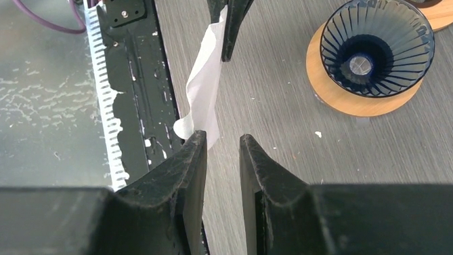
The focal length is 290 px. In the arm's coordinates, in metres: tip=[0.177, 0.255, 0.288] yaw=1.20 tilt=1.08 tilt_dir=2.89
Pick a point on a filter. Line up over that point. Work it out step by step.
Filter: at (378, 38)
Spot straight below the gripper: (265, 153)
Error right in the image: about 0.130 m
Error up in the image: about 0.115 m
Image right, in the arm's axes = (cos(yaw), sin(yaw)) = (cos(1.20), sin(1.20)) = (0.362, 0.932)
Image up, in the arm's axes = (-sin(yaw), cos(yaw)) = (-0.932, 0.362)
Move = error right * image right + error up * image up = 0.130 * (0.362, 0.932) + 0.115 * (-0.932, 0.362) = (-0.060, 0.163) m
New position = tip + move = (0.177, 0.255) + (-0.060, 0.163) = (0.117, 0.418) m
Length of the move = sqrt((-0.060)^2 + 0.163^2) = 0.174 m
Lined up before moving (within 0.02 m)? 0.174 >= 0.02, so no
